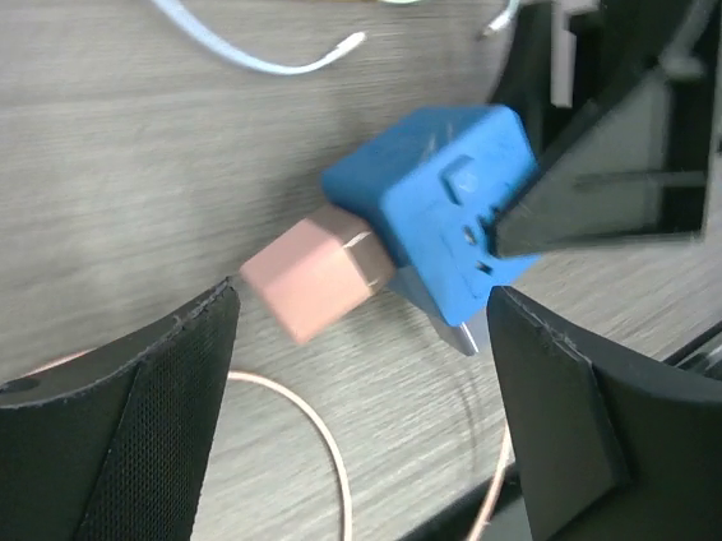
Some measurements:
Edge to edge, the pink plug spans 4.2 centimetres.
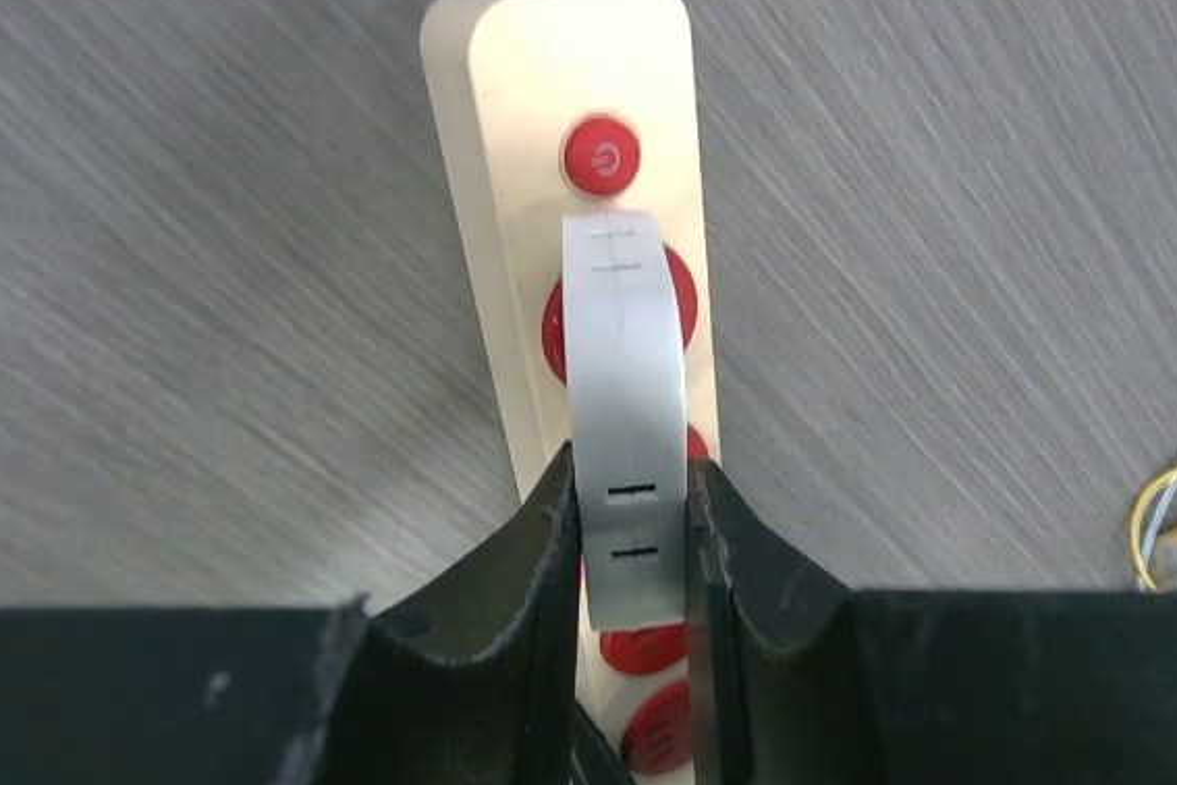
Edge to edge, the flat white plastic plug spans 1.7 centimetres.
